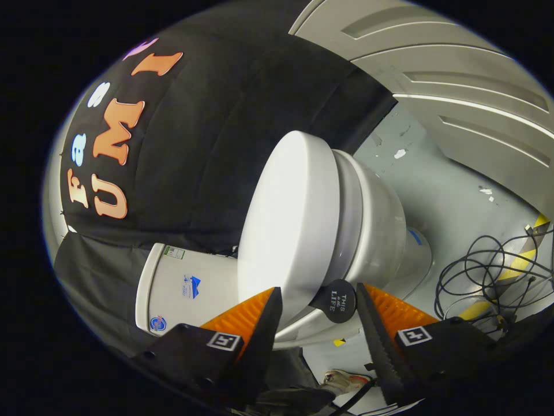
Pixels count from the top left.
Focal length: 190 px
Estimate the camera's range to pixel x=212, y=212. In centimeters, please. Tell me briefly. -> Depth: 116.9 cm.
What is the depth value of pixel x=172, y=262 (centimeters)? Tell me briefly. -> 52.4 cm from the camera.
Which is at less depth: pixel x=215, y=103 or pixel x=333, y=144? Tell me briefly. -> Pixel x=215, y=103.
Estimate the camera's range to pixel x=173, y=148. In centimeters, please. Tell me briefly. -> 83.3 cm from the camera.
